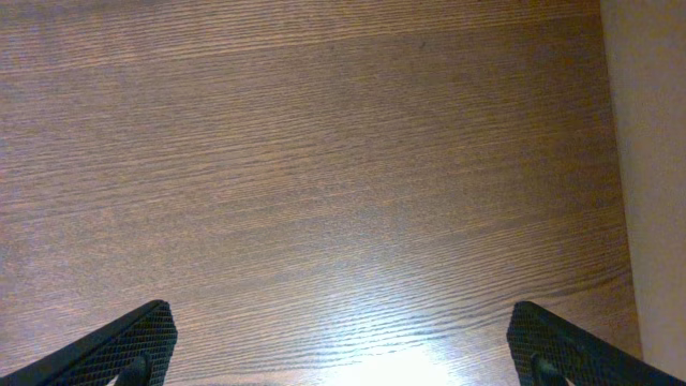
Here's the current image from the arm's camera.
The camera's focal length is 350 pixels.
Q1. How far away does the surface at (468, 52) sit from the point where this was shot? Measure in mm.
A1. 313 mm

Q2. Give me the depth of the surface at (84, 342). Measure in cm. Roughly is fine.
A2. 7 cm

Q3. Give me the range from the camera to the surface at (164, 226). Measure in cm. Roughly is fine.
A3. 27 cm

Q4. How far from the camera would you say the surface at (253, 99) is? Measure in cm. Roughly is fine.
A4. 28 cm

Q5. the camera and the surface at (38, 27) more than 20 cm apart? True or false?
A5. true

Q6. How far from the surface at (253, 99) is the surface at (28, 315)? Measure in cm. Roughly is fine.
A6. 23 cm

